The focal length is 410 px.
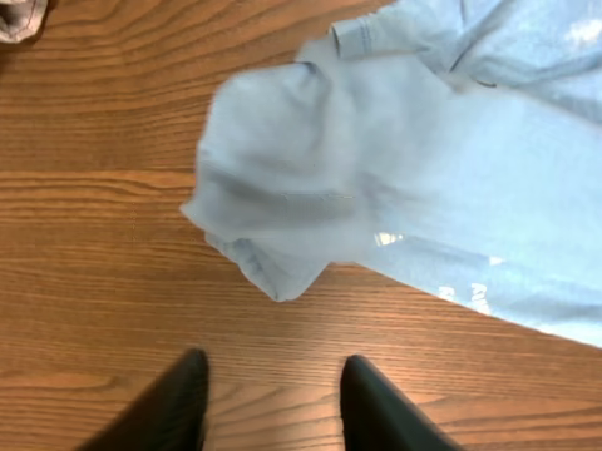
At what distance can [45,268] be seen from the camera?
0.967 ft

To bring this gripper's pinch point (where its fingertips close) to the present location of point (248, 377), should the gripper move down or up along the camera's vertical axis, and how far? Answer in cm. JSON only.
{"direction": "down", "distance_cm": 8.1}

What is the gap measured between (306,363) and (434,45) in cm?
22.7

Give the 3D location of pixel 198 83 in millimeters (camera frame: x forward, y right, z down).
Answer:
(259, -66, -92)

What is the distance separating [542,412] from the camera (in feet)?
0.964

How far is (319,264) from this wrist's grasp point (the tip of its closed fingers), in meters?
0.187

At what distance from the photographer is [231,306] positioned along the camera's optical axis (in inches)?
11.50

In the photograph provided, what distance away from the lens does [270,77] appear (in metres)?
0.255

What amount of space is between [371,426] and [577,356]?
282 mm

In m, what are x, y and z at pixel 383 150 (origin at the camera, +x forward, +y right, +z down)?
(0.261, 0.051, -0.047)

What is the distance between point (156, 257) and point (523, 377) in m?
0.271

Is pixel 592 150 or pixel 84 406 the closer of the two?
pixel 592 150

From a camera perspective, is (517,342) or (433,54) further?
(517,342)

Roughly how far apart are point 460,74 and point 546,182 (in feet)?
0.280

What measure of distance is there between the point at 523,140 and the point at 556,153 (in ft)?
0.069

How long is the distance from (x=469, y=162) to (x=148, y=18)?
0.222 metres

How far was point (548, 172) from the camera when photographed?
25.8cm

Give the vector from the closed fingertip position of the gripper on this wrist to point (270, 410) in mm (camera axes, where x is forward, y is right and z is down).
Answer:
(214, -17, 107)

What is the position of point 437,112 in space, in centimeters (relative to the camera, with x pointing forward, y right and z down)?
(25.4, 8.3, -7.0)

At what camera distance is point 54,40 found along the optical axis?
0.258 m

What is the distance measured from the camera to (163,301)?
29.4 centimetres

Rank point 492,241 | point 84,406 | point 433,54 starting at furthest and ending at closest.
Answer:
1. point 84,406
2. point 492,241
3. point 433,54

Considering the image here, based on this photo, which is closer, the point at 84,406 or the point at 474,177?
the point at 474,177

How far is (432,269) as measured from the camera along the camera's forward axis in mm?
276

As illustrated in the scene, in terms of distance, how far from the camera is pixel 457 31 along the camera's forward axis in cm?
24.4

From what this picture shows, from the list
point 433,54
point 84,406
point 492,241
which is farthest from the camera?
point 84,406

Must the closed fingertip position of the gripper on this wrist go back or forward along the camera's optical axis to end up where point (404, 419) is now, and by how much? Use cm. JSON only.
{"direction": "back", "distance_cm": 3.0}
